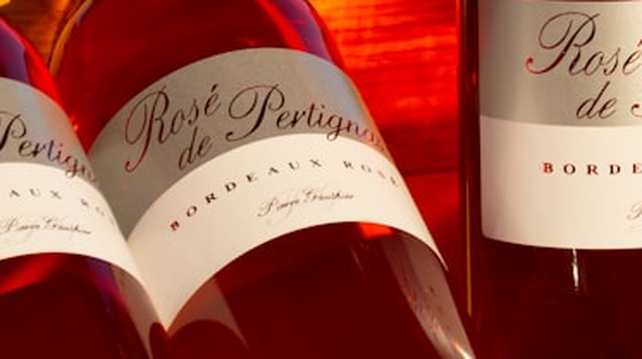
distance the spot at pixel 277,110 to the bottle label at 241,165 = 18 millimeters
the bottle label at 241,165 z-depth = 950 millimeters
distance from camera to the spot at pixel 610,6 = 961 millimeters
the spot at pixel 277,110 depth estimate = 961 millimeters
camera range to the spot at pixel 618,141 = 965 millimeters
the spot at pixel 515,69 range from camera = 969 millimeters
